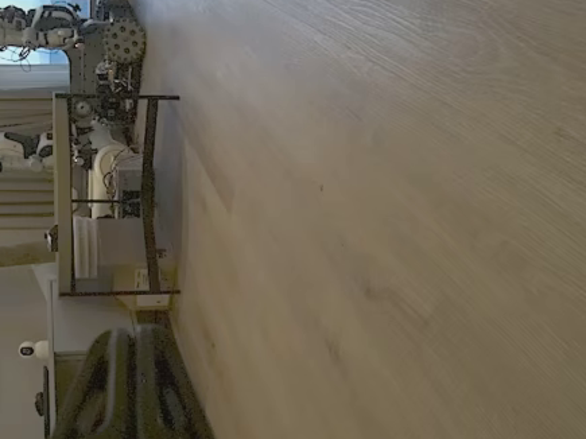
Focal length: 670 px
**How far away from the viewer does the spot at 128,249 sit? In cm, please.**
248.4 cm

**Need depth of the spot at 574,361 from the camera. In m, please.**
0.712 m

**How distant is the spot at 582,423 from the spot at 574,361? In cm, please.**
5.8 cm

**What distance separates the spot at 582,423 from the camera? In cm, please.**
70.4 cm

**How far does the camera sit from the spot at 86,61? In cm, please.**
316.4 cm

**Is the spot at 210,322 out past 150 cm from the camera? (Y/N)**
Y

